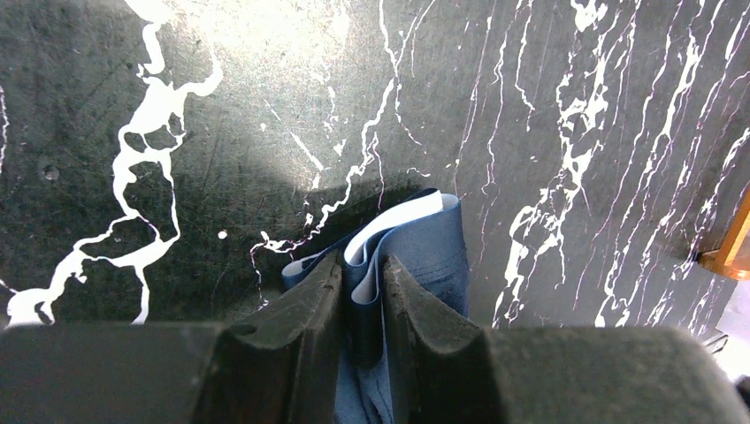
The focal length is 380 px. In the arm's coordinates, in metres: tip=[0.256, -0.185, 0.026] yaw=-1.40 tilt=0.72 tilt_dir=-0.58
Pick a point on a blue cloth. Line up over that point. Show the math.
Blue cloth: pixel (423, 242)
Spot straight below the gripper: (361, 260)
Offset right in the image ≈ 0.022 m
Offset up in the image ≈ 0.006 m
Image right, in the arm's axes = (cos(yaw), sin(yaw)) = (cos(-1.40), sin(-1.40)) = (0.170, -0.985)
Image up, in the arm's axes = (-sin(yaw), cos(yaw)) = (0.985, 0.170)
Move = offset right × image right + offset up × image up = 0.022 × (0.170, -0.985) + 0.006 × (0.985, 0.170) = (0.010, -0.021) m
Target = tip + move = (0.256, -0.185) + (0.010, -0.021) = (0.266, -0.206) m
Length of the move = √(0.010² + (-0.021)²) = 0.023 m
Lined up already (within 0.02 m)? 0.023 ≥ 0.02, so no
